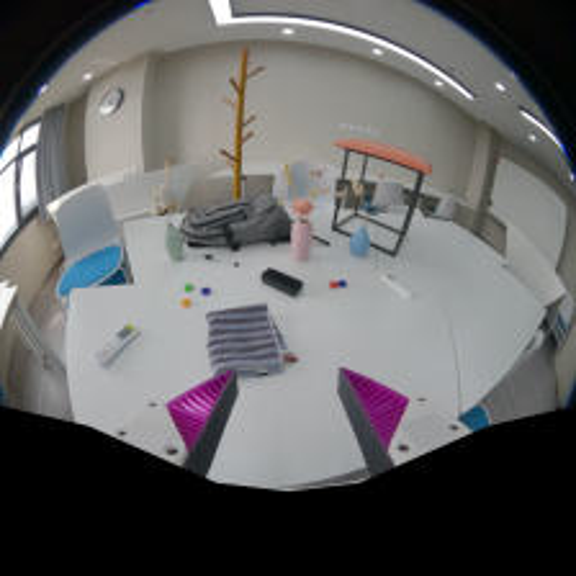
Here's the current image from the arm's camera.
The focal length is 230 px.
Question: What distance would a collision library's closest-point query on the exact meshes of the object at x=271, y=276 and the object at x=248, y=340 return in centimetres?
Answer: 10.2

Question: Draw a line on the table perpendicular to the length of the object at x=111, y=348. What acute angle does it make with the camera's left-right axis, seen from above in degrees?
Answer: 26

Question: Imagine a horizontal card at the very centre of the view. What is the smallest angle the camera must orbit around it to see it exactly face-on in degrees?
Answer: 50

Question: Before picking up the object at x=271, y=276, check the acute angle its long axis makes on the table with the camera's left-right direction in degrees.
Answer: 31

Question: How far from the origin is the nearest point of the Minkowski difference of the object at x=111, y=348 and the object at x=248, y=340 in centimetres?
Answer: 20.4

